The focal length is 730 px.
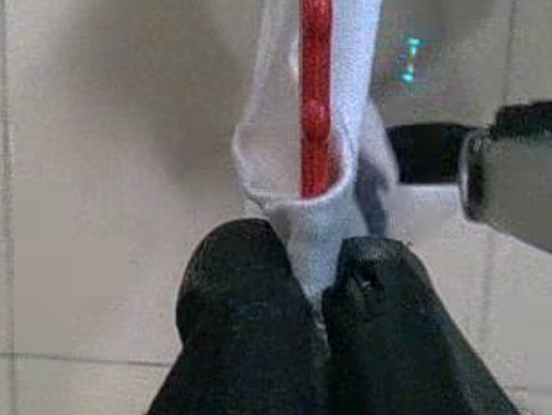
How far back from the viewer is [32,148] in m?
0.790

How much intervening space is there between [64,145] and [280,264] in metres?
0.748

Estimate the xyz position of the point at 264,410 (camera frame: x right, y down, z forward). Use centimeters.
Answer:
(-0.1, 1.8, 6.2)

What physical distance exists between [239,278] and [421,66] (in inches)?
27.49

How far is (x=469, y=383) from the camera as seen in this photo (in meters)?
0.068

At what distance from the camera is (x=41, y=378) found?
0.842 m

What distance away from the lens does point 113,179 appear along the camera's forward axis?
78.7cm

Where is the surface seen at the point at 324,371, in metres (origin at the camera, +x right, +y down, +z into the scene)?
(0.005, 0.017, 0.075)

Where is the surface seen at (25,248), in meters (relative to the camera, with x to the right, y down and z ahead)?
(-0.285, 0.047, 0.812)

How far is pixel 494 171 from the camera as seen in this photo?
1.515 feet

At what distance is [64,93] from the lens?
775 millimetres

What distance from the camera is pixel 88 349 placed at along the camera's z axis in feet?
2.715

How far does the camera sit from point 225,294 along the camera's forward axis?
0.073 meters

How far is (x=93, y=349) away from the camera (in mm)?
827
